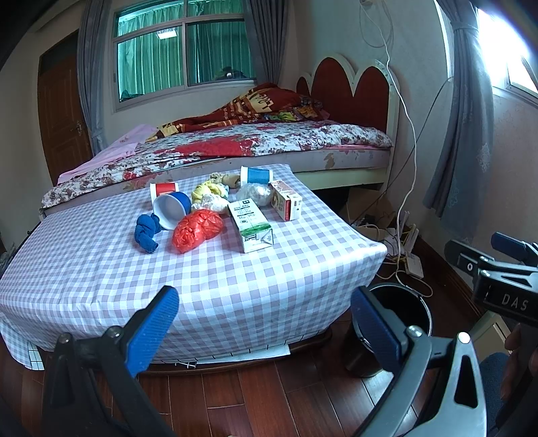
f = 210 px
If a pointer moved straight across the picture from left to right, would it pass the blue cup at (172,209) before the blue-banded cup at (256,175)? -> yes
In the camera image, the blue cup at (172,209) is absent from which side of the blue-banded cup at (256,175): left or right? -> right
